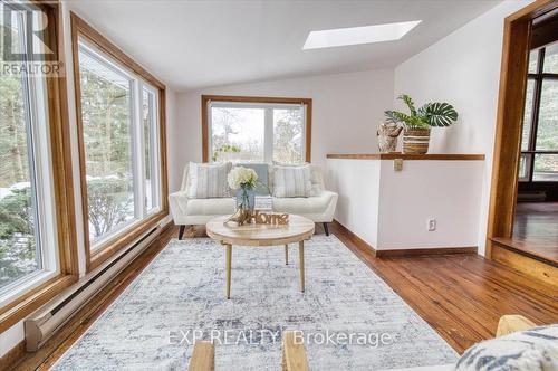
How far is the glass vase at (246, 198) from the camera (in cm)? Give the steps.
Edge pixels: (247, 186), (246, 210)
True size ≈ 18.7 cm
Size in the image = √((247 - 246)² + (210 - 186)²) = 24 px
Focal length ≈ 280 px
Depth = focal length · true size / size in the image = 280 · 18.7 / 24 = 218.2 cm
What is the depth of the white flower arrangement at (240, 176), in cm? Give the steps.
Edge pixels: (227, 178), (257, 178)
True size ≈ 22.5 cm
Size in the image = 257 - 227 = 30 px
Depth = focal length · true size / size in the image = 280 · 22.5 / 30 = 210.0 cm
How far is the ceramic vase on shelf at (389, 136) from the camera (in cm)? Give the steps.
Edge pixels: (389, 120), (389, 153)
True size ≈ 35.5 cm
Size in the image = 153 - 120 = 33 px
Depth = focal length · true size / size in the image = 280 · 35.5 / 33 = 301.2 cm
